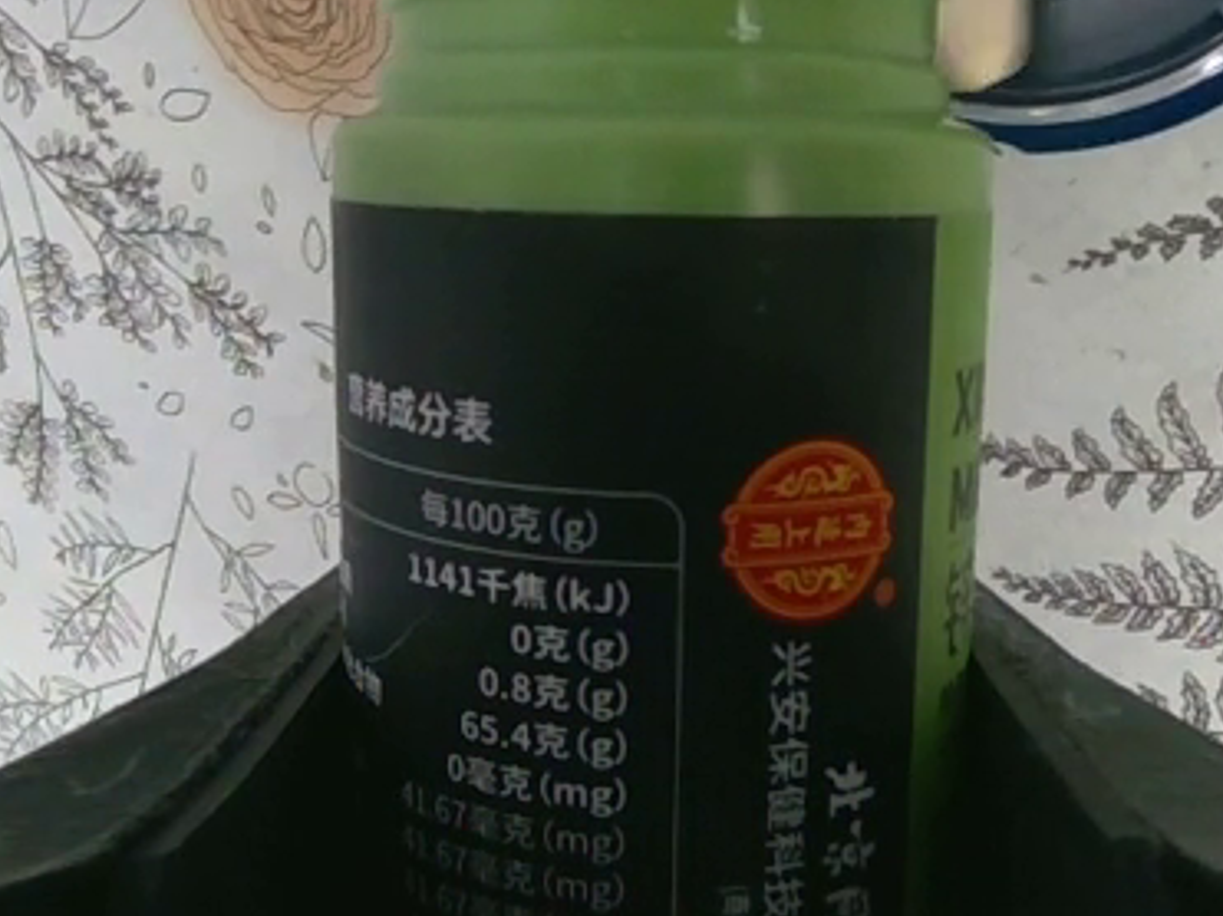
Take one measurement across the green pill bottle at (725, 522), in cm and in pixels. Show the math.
Real span ~ 4.5 cm
Edges: (344, 522), (974, 522)
Span in pixels = 974 - 344 = 630 px
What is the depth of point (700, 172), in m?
0.087
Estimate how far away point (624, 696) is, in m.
0.092
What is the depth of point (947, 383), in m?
0.097
